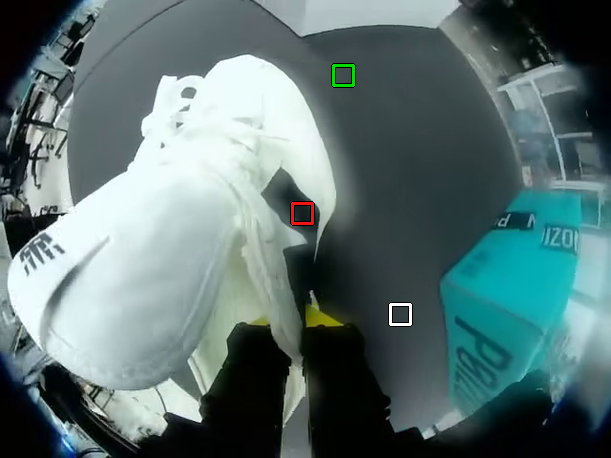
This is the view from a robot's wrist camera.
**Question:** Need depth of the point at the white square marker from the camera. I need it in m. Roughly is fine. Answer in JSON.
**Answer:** {"value_m": 0.20}

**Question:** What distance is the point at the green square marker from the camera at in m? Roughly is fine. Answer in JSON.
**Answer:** {"value_m": 0.16}

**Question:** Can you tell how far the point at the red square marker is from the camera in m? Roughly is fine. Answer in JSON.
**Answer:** {"value_m": 0.18}

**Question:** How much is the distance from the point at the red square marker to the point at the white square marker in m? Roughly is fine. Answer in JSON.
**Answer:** {"value_m": 0.16}

